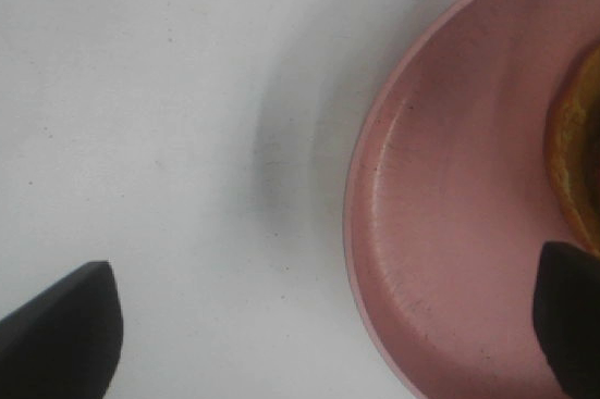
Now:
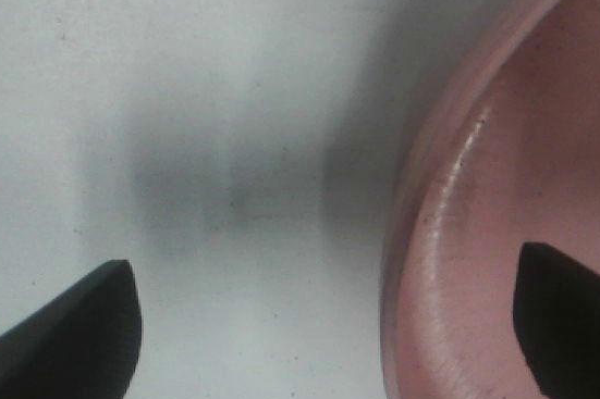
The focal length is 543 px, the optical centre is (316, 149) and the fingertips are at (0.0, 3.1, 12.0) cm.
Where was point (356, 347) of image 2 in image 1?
[329, 261]
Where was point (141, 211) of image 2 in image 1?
[199, 152]
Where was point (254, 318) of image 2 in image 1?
[261, 234]
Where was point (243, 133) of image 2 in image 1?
[266, 105]
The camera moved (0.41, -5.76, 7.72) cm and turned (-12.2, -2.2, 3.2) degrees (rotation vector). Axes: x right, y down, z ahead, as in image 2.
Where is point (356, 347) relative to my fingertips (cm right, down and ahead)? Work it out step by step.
In image 1: (329, 261)
Lens distortion: small
Without the rotation = (329, 261) rotated by (12.2, 2.2, -3.2) degrees = (352, 143)
Parallax in y = 143 - 347 = -204 px
Pixels from centre = 143 - 149 = -6 px
Depth = (focal length × move down - pixels from centre × move ahead) / parallax = (543 × (-5.76) - (-6) × 7.72) / (-204) = (-3127.68 - (-46.32)) / (-204) = -3081.36 / (-204) = 15.1 cm
Right of the camera = (x - centre x) × depth / focal length = (356 - 316) × 15.1 / 543 = 1.1 cm
Down from the camera = (y - centre y) × depth / focal length = (347 - 149) × 15.1 / 543 = 5.5 cm
Offset = (right, down, depth) - fingertips = (1.1, 5.5, 15.1) - (0.0, 3.1, 12.0) = (1.1, 2.4, 3.1) cm
Between the fingers? no
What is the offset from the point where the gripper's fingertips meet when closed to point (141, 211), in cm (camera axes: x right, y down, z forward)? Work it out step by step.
In image 1: (199, 152)
Lens distortion: small
Without the rotation = (199, 152) rotated by (12.2, 2.2, -3.2) degrees = (216, 41)
Parallax in y = 41 - 211 = -170 px
Pixels from centre = 41 - 149 = -108 px
Depth = (focal length × move down - pixels from centre × move ahead) / parallax = (543 × (-5.76) - (-108) × 7.72) / (-170) = (-3127.68 - (-833.76)) / (-170) = -2293.92 / (-170) = 13.5 cm
Right of the camera = (x - centre x) × depth / focal length = (141 - 316) × 13.5 / 543 = -4.4 cm
Down from the camera = (y - centre y) × depth / focal length = (211 - 149) × 13.5 / 543 = 1.5 cm
Offset = (right, down, depth) - fingertips = (-4.4, 1.5, 13.5) - (0.0, 3.1, 12.0) = (-4.4, -1.6, 1.5) cm
Between the fingers? no
